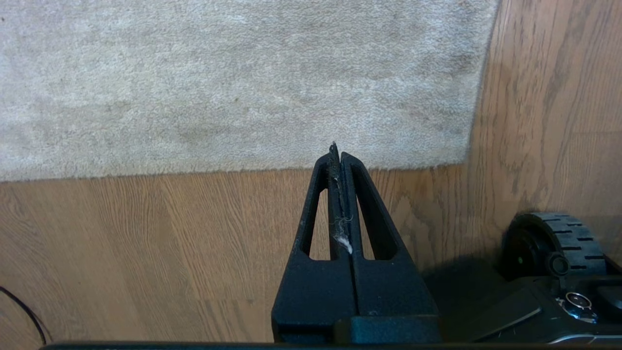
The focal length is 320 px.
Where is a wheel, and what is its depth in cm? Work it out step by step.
Position in the image: (543, 234)
Edge pixels: (502, 247), (597, 242)
Apparent span = √((597 − 502)² + (247 − 242)²) = 95 px
True span ≈ 14.4 cm
Distance from the camera = focal length × true span ÷ apparent span = 320 × 14.4 ÷ 95 = 48.5 cm
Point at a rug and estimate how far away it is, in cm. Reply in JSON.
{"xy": [158, 86], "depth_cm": 44.4}
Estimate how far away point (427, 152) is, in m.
0.458
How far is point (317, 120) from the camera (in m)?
0.458
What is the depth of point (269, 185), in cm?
51.5
